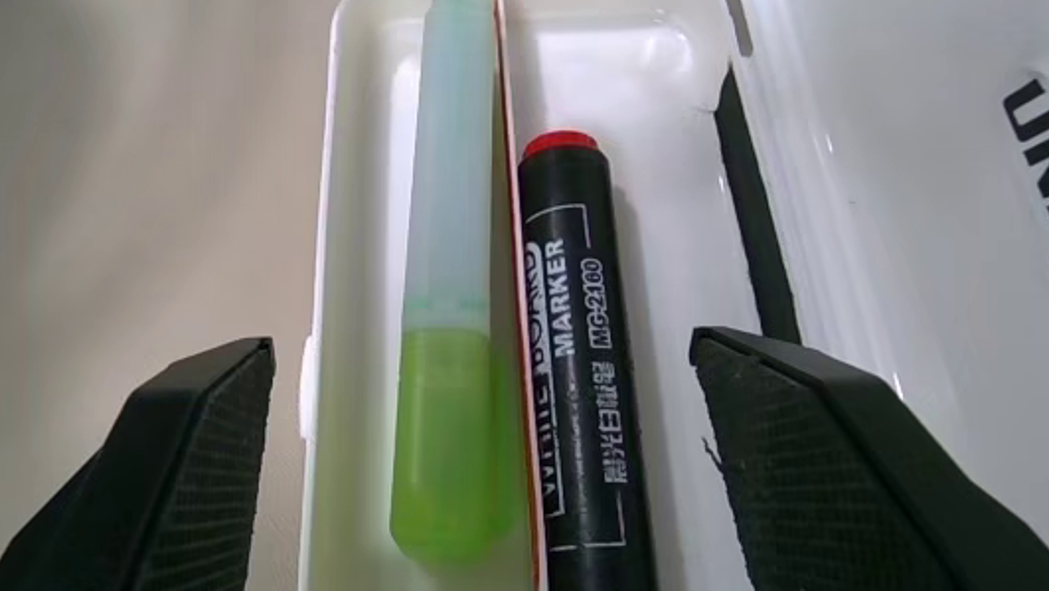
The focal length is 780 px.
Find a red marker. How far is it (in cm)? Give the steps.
Pixel: (587, 412)
Opposite edges: (539, 456), (640, 446)
Span in pixels = sqrt((640 - 539)^2 + (456 - 446)^2) = 101 px
Physical span: about 1.6 cm
Depth = focal length * physical span / span in pixels = 780 * 1.6 / 101 = 12.4 cm
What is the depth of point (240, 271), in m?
0.162
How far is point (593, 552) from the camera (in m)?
0.118
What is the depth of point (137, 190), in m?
0.173
